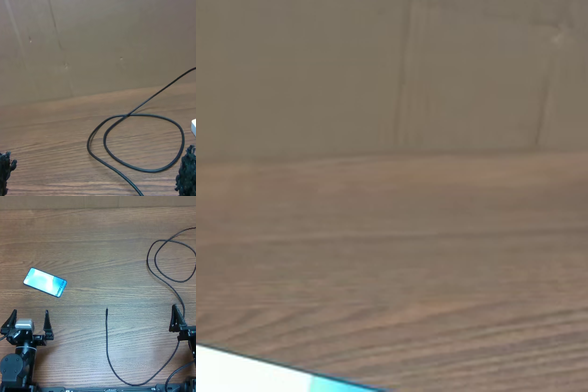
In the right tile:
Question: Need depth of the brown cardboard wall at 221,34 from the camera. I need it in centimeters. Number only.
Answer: 55.5

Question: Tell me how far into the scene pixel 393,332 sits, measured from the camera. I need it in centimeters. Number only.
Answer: 38.1

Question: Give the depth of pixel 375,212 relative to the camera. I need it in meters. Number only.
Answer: 0.522

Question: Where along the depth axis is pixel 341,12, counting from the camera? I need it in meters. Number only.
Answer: 0.574

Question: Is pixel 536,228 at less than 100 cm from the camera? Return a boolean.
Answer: true

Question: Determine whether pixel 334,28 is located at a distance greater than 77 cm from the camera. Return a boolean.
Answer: false

